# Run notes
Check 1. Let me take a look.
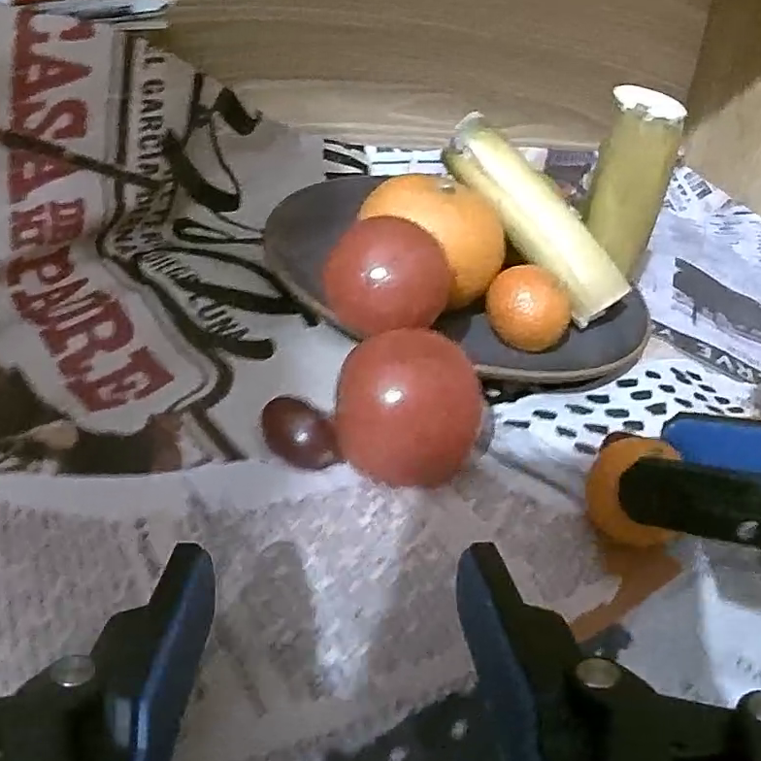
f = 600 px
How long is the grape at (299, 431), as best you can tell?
3 centimeters
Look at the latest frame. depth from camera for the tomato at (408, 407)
17 centimeters
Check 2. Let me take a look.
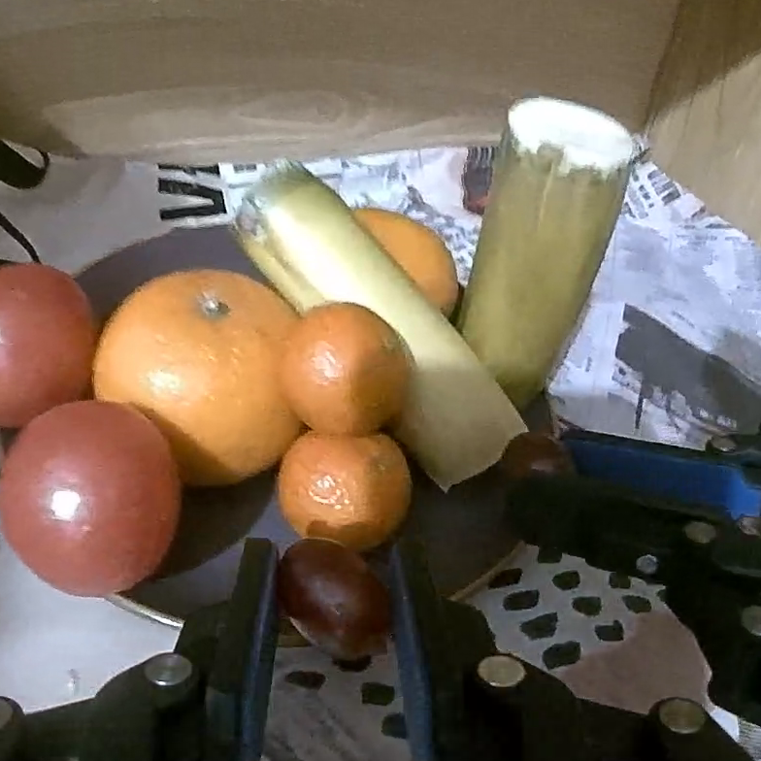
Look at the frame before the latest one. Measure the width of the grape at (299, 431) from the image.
2 centimeters
